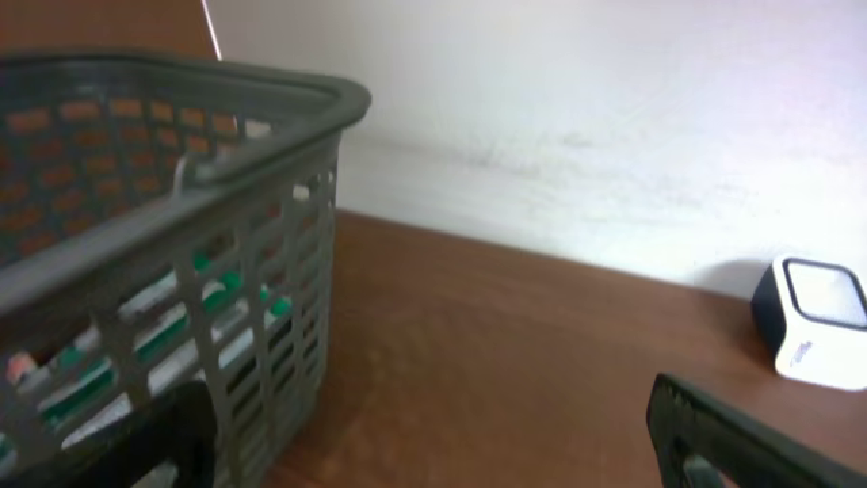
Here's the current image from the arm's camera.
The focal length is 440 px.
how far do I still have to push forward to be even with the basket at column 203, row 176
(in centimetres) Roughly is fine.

10

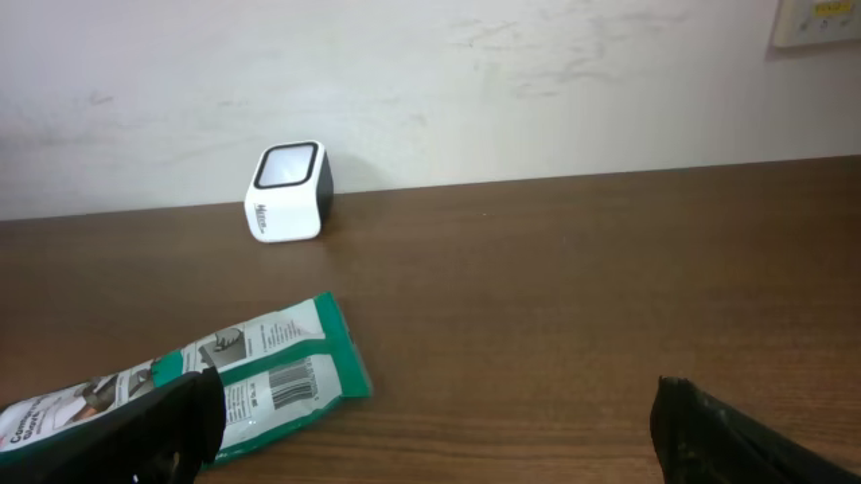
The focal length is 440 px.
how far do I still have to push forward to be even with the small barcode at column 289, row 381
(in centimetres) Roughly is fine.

17

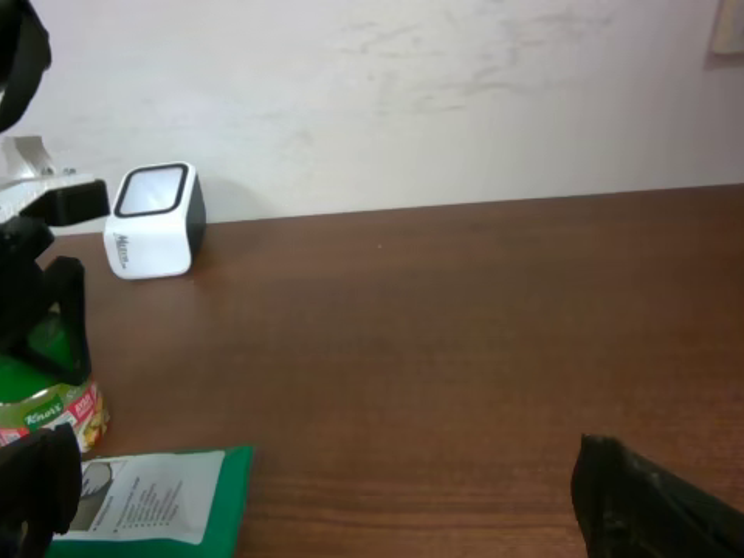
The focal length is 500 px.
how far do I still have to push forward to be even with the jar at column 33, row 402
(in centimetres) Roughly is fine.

16

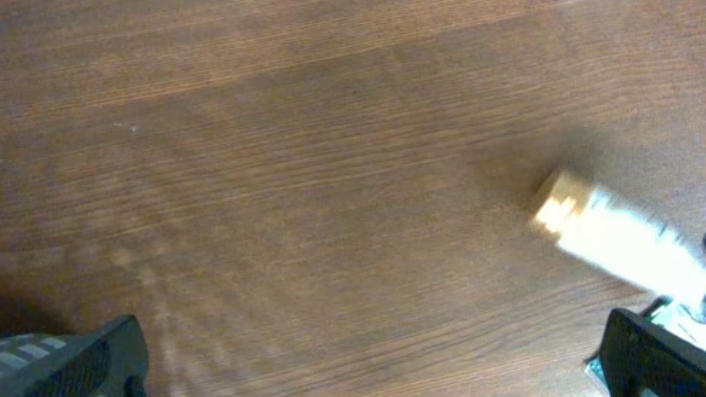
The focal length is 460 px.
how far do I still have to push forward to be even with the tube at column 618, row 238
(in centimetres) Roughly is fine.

23

